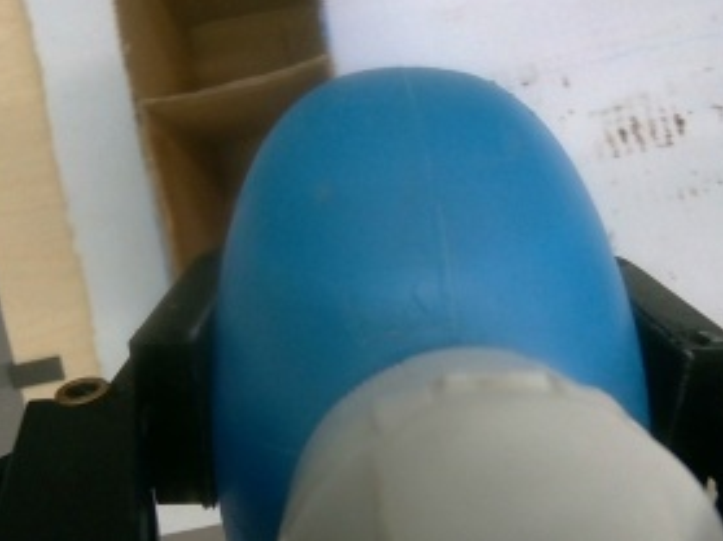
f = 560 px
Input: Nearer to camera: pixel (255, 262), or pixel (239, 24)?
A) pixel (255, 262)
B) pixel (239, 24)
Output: A)
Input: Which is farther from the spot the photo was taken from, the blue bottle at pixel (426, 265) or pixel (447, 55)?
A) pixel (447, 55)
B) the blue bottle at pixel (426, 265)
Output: A)
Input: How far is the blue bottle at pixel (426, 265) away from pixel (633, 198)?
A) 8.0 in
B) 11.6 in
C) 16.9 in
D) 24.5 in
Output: C)
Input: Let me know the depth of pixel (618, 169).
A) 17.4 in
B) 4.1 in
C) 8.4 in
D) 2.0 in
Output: A)
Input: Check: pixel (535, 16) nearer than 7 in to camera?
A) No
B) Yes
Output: A)
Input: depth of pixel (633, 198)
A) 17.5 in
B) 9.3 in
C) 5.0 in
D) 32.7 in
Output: A)
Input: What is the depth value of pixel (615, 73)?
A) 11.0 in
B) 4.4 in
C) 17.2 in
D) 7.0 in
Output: C)
